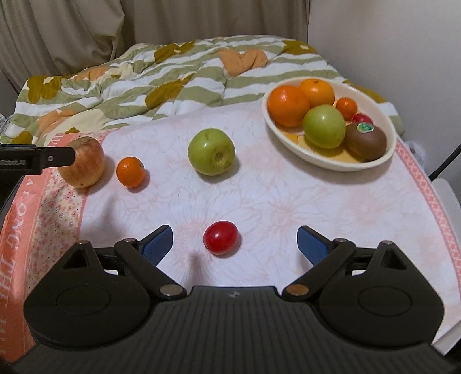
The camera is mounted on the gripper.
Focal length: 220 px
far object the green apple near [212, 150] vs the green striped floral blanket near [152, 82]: the green striped floral blanket
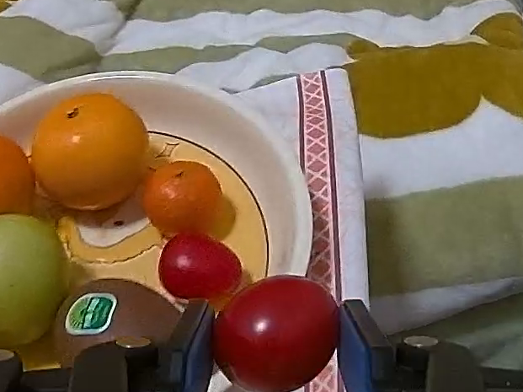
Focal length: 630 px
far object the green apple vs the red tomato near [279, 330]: the green apple
